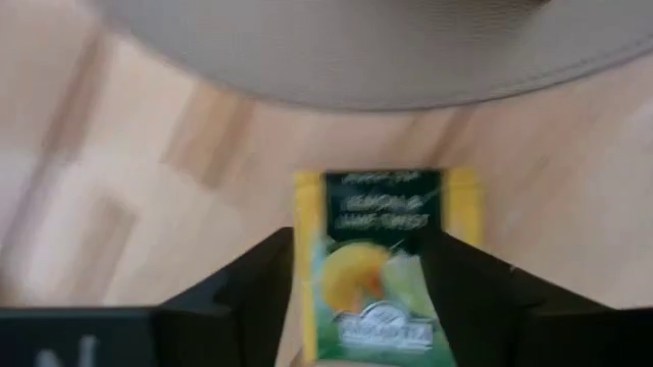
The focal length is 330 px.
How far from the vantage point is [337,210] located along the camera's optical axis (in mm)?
106

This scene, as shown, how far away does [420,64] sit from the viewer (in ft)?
0.36

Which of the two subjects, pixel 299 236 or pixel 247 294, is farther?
pixel 299 236

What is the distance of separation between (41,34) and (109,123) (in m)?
0.05

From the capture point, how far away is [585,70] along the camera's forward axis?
0.10m

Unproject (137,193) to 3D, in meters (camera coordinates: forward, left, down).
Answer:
(0.144, 0.084, 0.003)

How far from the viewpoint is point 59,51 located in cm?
14.4

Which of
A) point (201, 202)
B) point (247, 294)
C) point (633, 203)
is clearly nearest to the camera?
point (247, 294)

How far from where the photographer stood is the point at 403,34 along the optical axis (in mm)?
111

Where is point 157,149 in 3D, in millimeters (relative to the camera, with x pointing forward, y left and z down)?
(139, 72, -16)

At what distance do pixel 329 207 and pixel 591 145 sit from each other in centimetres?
8.4

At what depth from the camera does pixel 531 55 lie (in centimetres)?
10.3

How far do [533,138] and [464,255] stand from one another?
5.2 centimetres

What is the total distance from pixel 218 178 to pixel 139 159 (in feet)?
0.13

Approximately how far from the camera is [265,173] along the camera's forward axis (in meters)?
0.13

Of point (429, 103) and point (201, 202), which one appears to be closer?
point (429, 103)

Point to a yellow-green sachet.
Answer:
(380, 266)

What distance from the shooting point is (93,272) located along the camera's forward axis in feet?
0.51
